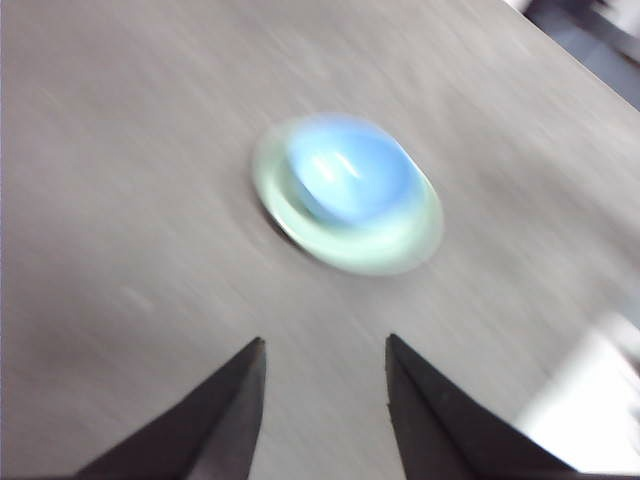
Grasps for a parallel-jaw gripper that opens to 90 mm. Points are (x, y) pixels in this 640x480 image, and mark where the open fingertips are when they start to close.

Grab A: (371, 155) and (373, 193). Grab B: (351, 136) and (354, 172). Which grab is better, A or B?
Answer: B

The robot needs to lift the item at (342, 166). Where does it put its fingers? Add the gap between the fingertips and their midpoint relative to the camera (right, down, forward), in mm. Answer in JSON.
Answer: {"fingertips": [[337, 234], [345, 202]], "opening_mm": 47, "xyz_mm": [15, -24, 484]}

